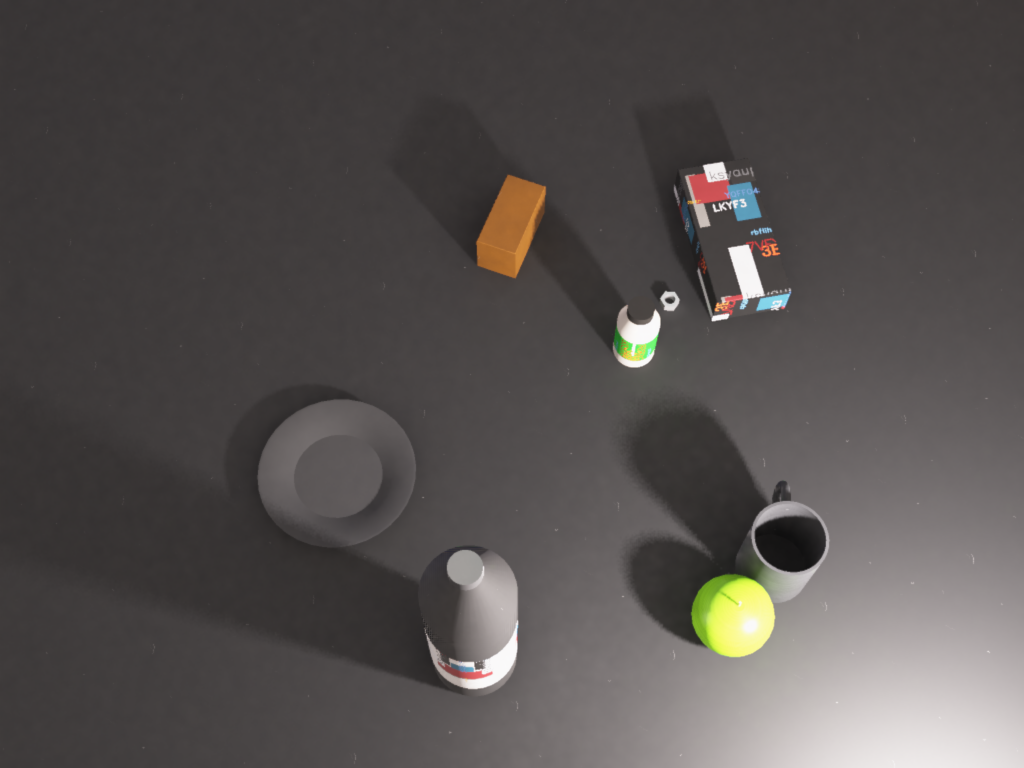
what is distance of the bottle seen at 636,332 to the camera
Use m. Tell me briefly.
Its depth is about 1.43 meters.
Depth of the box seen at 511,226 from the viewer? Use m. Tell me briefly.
1.51 meters, roughly.
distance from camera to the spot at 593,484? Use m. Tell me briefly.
1.44 meters from the camera.
